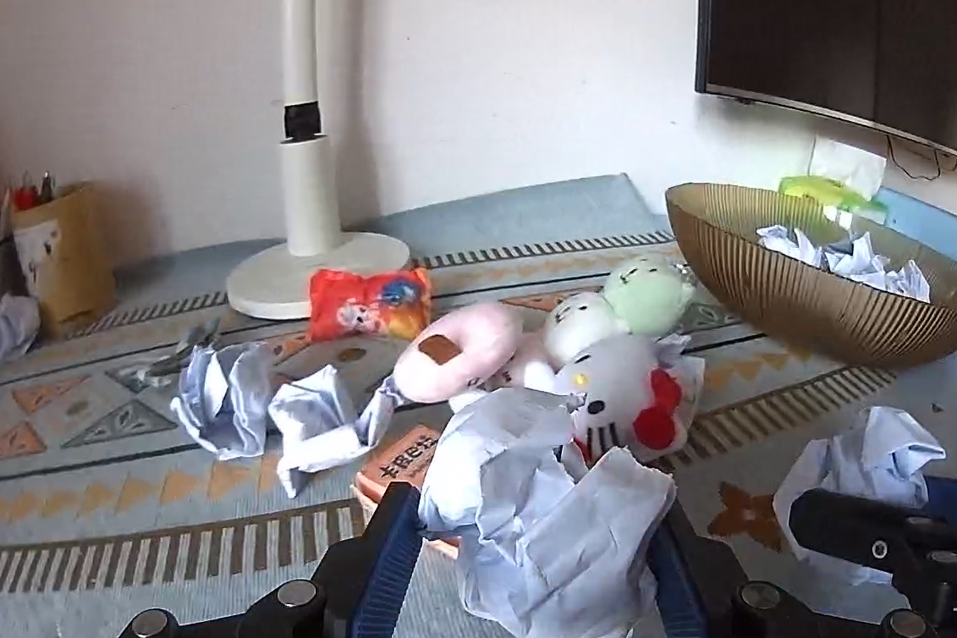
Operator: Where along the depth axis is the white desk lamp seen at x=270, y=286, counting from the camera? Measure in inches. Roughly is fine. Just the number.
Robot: 14
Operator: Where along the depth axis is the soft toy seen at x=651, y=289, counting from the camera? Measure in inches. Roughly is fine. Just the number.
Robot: 9
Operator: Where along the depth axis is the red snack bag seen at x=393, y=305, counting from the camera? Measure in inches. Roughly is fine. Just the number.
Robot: 12
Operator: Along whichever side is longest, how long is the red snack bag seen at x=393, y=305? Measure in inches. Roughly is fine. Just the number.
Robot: 3
